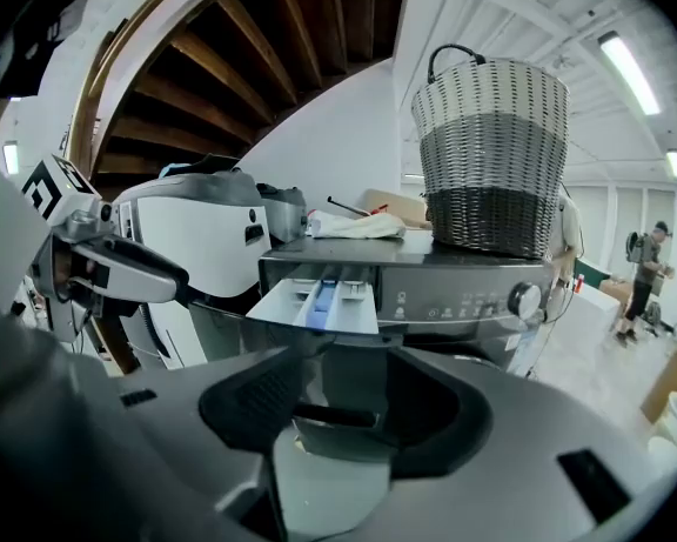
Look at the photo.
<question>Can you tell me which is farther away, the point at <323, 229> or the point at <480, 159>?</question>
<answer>The point at <323, 229></answer>
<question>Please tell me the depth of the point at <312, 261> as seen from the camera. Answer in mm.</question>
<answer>Around 282 millimetres</answer>
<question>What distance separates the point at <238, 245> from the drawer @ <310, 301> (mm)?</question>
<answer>Around 430 millimetres</answer>
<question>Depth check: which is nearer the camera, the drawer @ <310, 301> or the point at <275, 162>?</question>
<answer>The drawer @ <310, 301></answer>
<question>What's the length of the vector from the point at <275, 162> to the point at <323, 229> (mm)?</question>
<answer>Around 1463 millimetres</answer>
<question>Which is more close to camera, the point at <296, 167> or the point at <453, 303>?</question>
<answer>The point at <453, 303></answer>
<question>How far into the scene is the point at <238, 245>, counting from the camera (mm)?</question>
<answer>Around 537 millimetres</answer>
